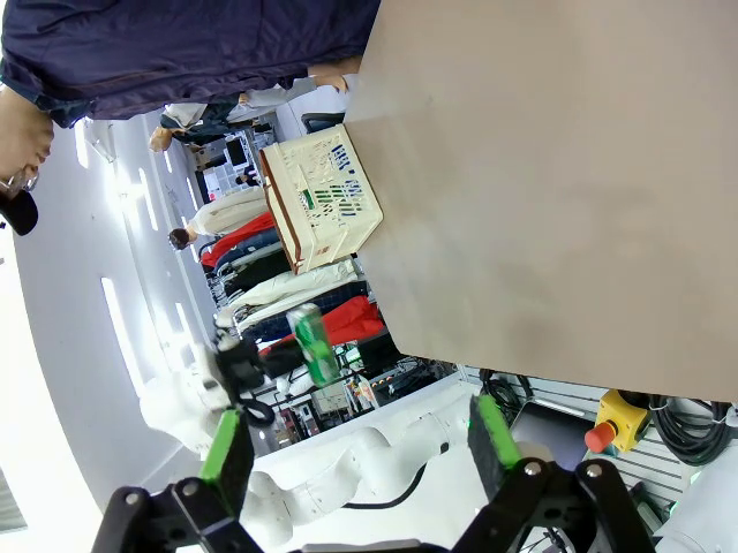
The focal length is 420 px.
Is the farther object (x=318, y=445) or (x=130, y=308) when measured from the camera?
(x=130, y=308)

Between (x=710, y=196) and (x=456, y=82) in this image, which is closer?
(x=710, y=196)

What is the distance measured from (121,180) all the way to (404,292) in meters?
4.895

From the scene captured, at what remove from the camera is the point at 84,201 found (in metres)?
3.197

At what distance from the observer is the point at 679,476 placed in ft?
1.450

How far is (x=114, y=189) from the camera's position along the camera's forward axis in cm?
424.0

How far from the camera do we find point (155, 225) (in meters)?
5.073

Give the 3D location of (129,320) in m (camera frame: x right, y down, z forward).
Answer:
(-2.349, 0.353, 3.587)

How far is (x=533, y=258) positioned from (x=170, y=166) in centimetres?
615.2

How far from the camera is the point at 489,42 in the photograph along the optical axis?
1.205ft

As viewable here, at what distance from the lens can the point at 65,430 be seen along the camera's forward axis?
1.777 metres

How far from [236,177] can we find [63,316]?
11.591 feet

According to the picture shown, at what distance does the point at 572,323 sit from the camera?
429 mm

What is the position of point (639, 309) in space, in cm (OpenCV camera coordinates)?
(24.9, 2.2, 32.3)

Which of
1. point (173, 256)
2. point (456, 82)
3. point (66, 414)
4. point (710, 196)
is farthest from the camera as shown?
point (173, 256)

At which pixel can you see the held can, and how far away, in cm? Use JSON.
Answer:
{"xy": [313, 345], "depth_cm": 66.1}

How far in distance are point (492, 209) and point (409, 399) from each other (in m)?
2.017

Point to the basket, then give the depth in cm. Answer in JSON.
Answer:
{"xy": [324, 195], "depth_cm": 88.3}

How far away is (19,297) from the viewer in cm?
177.7
